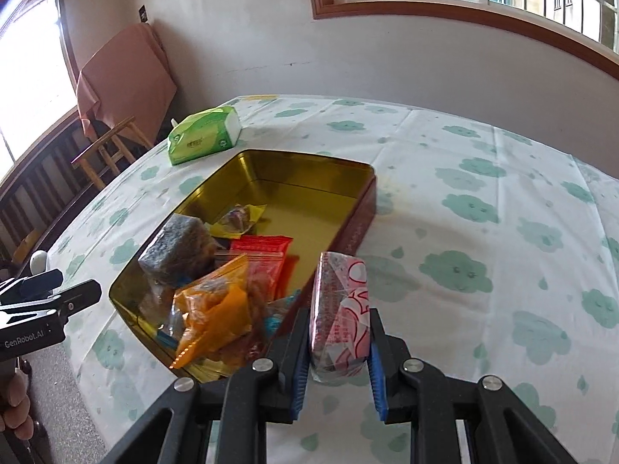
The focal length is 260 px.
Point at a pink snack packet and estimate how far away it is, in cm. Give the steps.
Position in the image: (340, 311)
Endpoints: (310, 315), (369, 315)
Apparent size = 369 − 310 = 59 px
True size ≈ 2.3 cm
Distance = focal length × true size ÷ apparent size = 260 × 2.3 ÷ 59 = 10.1 cm
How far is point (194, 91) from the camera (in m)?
1.64
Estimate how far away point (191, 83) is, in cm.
158.6
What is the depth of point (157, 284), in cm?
19.0
